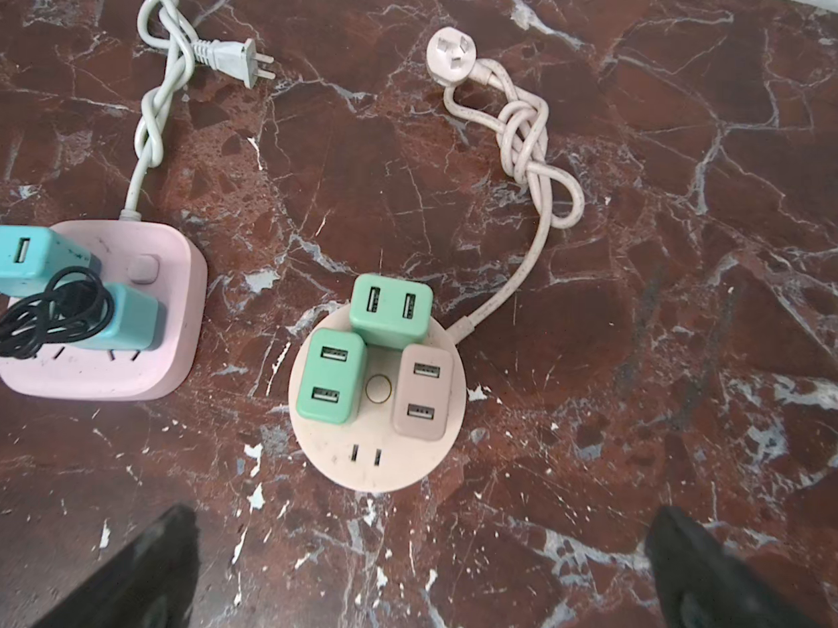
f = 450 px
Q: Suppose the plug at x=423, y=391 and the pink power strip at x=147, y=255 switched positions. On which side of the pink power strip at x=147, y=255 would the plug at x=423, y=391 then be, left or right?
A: left
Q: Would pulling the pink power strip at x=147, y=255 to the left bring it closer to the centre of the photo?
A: no
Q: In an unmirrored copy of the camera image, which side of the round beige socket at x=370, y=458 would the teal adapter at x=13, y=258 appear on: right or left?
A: left
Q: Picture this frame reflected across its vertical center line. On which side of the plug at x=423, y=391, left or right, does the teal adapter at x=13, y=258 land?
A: right
